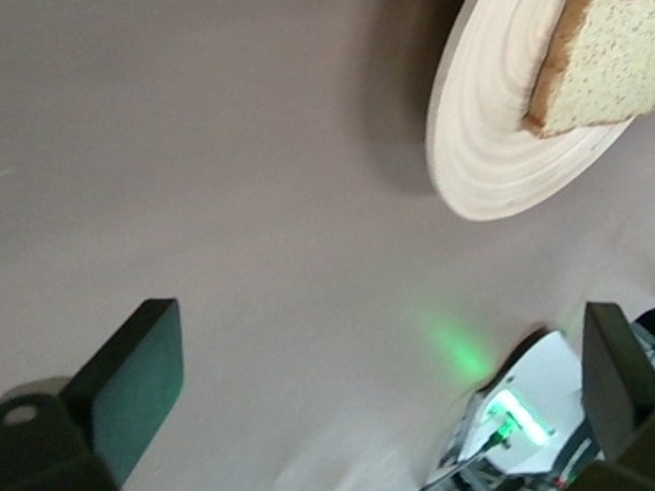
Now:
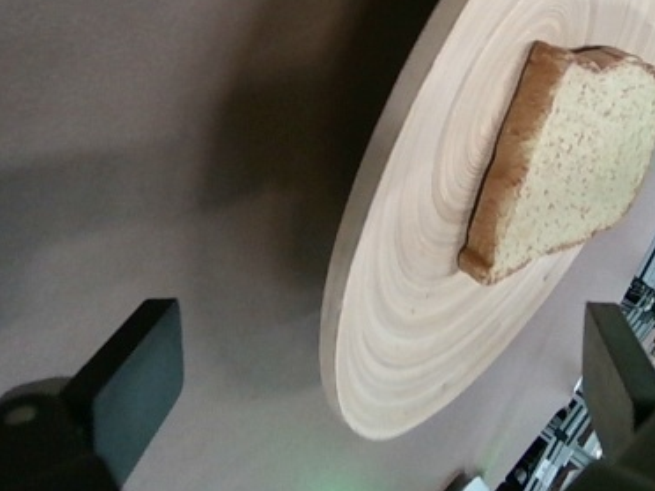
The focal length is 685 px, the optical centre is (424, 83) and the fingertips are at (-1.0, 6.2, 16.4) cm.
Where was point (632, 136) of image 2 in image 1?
out of view
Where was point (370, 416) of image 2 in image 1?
[457, 199]
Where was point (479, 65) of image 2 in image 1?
out of view
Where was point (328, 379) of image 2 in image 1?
[430, 162]
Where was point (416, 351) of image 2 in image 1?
[490, 173]
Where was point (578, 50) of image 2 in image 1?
out of view
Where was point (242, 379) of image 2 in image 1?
[383, 172]
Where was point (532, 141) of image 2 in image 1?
[572, 43]
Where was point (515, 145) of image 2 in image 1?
[561, 45]
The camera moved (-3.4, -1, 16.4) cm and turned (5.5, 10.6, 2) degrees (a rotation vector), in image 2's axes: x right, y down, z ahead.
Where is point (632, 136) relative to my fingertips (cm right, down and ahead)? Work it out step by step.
Same point in image 1: out of view, so can't triangulate
Depth by eye ≈ 37.5 cm
Right of the camera = (x − centre x) × depth ÷ focal length = (632 − 424) × 37.5 ÷ 685 = 11.4 cm
Down from the camera = (y − centre y) × depth ÷ focal length = (136 − 83) × 37.5 ÷ 685 = 2.9 cm
From the fingertips = (right, down, depth) − fingertips = (11.4, 2.9, 37.5) − (-1.0, 6.2, 16.4) = (12.4, -3.3, 21.1) cm
Would the fingertips close on that exact spot? no
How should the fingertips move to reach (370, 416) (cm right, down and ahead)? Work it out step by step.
Same point in image 1: (457, 199)
Lens distortion: small
Without the rotation = (457, 199) rotated by (-5.5, -10.6, -2) degrees = (334, 270)
Shift in y = 270 − 416 = -146 px
Pixels from centre = 270 − 83 = 187 px
Depth = (focal length × move down − pixels from centre × move ahead) ÷ shift = (685 × (-1) − 187 × 16.4) ÷ (-146) = (-685 − 3066.8) ÷ (-146) = -3751.8 ÷ (-146) = 25.7 cm
Right of the camera ≈ -2.1 cm
Down from the camera ≈ 12.7 cm
From the fingertips = (right, down, depth) − fingertips = (-2.1, 12.7, 25.7) − (-1.0, 6.2, 16.4) = (-1.1, 6.5, 9.3) cm
Would the fingertips close on that exact spot? no
